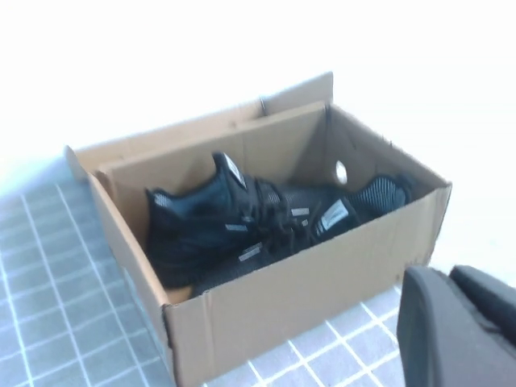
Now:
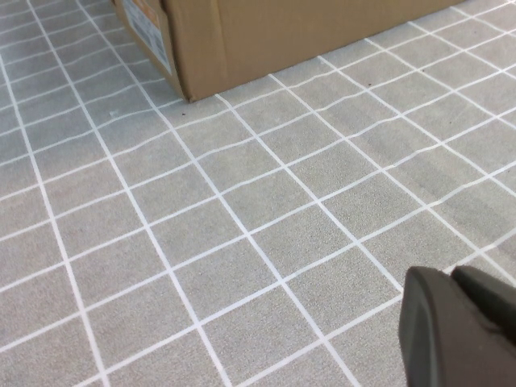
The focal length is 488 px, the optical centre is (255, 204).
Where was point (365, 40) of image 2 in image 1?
[326, 324]
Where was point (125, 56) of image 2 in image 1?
[126, 324]
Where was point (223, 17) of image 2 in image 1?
[215, 341]
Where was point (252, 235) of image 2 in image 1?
out of view
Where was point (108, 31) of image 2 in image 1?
[110, 284]
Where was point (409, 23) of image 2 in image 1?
[361, 305]
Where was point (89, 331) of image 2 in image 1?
out of view
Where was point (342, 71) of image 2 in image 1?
[308, 364]
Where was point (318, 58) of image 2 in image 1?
[289, 343]
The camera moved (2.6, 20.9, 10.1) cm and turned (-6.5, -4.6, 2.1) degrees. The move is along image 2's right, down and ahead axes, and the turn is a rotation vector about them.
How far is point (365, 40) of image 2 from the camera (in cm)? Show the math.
Match in image 1: (326, 324)
Lens distortion: small
With the camera's turn undone = (326, 324) rotated by (6.5, 4.6, -2.1) degrees = (368, 265)
Parallax in y = 265 - 40 = 225 px
Pixels from centre = 265 - 204 = 61 px
Depth = (focal length × move down - pixels from centre × move ahead) / parallax = (488 × 20.9 - 61 × 10.1) / 225 = (10199.2 - 616.1) / 225 = 9583.1 / 225 = 42.6 cm
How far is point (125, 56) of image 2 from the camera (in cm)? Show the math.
Match in image 1: (126, 324)
Lens distortion: small
With the camera's turn undone = (126, 324) rotated by (6.5, 4.6, -2.1) degrees = (173, 269)
Parallax in y = 269 - 56 = 213 px
Pixels from centre = 269 - 204 = 65 px
Depth = (focal length × move down - pixels from centre × move ahead) / parallax = (488 × 20.9 - 65 × 10.1) / 213 = (10199.2 - 656.5) / 213 = 9542.7 / 213 = 44.8 cm
